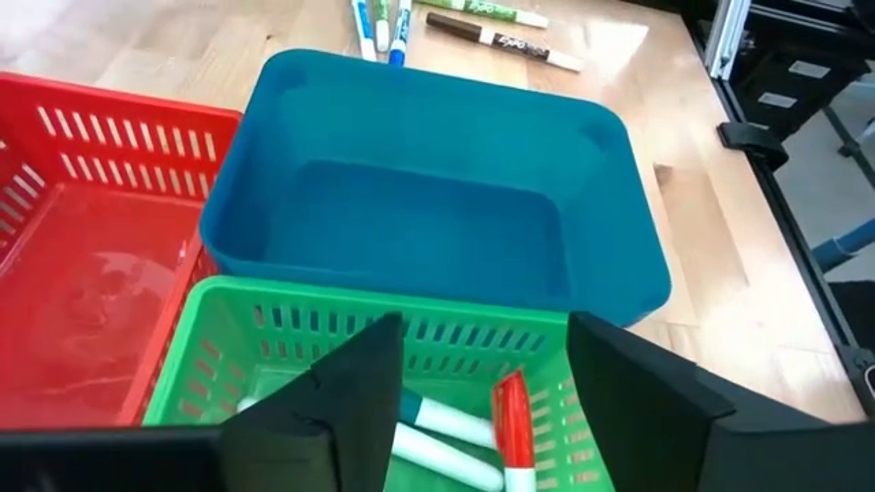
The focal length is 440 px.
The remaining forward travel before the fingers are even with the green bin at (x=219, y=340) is 4.5 cm.
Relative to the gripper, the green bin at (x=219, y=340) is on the left.
